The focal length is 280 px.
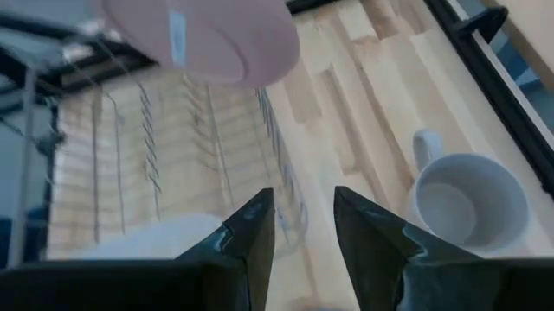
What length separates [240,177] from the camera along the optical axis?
440 mm

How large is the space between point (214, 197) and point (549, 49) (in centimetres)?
54.9

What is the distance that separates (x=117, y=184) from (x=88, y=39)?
0.27 m

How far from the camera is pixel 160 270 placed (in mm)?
34

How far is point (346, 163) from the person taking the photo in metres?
0.41

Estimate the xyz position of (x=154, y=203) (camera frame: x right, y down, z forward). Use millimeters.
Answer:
(-198, 78, 454)

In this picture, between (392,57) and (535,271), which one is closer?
(535,271)

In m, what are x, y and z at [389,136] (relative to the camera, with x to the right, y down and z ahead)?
(0.169, -0.028, 0.413)

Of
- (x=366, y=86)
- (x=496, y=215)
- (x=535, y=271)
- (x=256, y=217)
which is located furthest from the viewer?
(x=366, y=86)

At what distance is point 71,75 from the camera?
21.48 inches

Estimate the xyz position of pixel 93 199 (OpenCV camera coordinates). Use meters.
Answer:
(-0.317, 0.075, 0.481)

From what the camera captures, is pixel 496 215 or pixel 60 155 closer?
pixel 496 215

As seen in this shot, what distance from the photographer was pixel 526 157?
36.3 centimetres

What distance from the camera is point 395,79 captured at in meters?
0.44

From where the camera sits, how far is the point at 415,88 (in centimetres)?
43.2

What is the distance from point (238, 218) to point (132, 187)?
0.46 m

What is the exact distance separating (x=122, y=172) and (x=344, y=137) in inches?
15.10

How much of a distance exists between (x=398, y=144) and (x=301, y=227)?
18.5cm

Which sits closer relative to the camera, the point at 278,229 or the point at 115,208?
the point at 278,229

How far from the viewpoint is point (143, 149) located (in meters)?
0.50

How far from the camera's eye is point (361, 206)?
85 millimetres

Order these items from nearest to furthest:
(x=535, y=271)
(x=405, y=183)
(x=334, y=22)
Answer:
(x=535, y=271)
(x=405, y=183)
(x=334, y=22)

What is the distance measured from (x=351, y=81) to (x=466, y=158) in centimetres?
22.0
